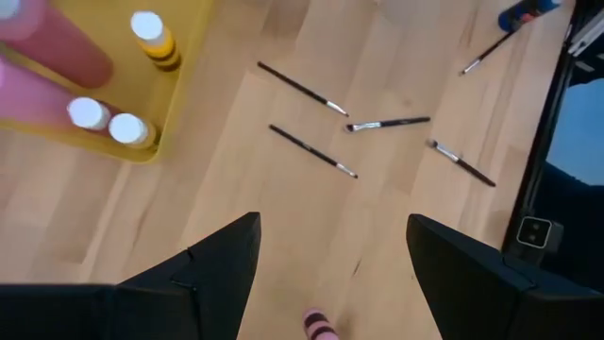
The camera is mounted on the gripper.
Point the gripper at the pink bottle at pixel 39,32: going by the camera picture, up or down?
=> Up
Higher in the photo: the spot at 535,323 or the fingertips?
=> The fingertips
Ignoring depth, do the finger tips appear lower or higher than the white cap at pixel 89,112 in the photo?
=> Lower
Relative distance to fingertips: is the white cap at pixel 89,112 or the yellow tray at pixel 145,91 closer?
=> The white cap
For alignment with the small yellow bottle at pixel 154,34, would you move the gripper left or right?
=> Left
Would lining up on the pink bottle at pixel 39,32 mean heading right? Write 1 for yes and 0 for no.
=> 0
